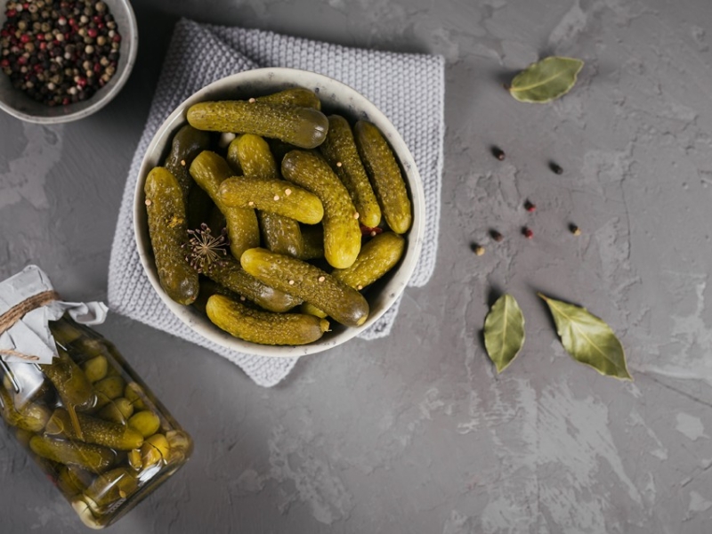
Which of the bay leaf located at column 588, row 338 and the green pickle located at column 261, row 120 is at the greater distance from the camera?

bay leaf

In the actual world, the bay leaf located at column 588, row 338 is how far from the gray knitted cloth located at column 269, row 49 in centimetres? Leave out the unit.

25.5

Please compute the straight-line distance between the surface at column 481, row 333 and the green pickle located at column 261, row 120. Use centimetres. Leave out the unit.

20.1

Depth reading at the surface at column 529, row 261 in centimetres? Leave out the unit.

59.2

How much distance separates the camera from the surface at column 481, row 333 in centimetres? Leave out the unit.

58.9

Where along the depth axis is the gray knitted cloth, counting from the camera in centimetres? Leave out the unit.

55.5

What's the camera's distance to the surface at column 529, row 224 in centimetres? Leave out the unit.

59.0

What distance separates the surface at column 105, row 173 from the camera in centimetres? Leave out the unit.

57.6

